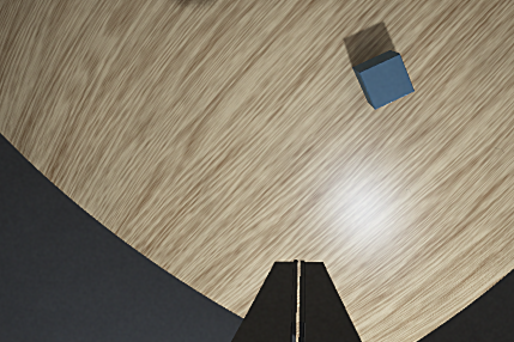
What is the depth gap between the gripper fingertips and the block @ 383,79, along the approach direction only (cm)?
9.6 centimeters
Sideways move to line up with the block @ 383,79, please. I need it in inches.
right: 2.0 inches
